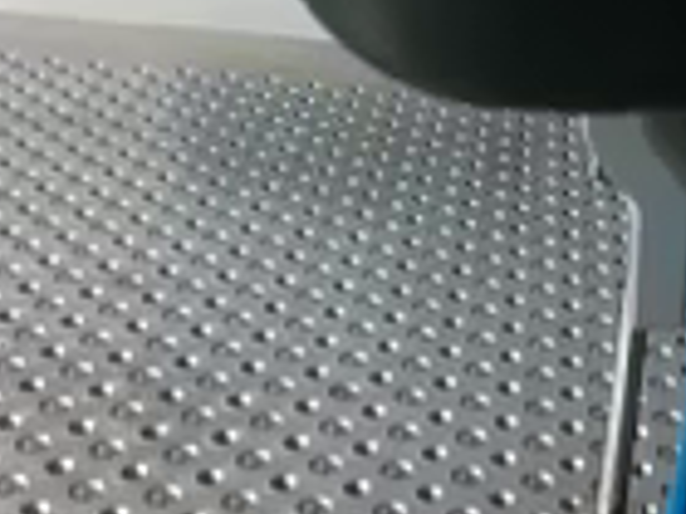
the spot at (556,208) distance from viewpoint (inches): 23.5
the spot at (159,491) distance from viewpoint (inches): 16.4
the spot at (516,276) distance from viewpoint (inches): 21.3
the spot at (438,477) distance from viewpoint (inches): 16.7
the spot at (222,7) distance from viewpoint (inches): 48.2
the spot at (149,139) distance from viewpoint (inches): 25.2
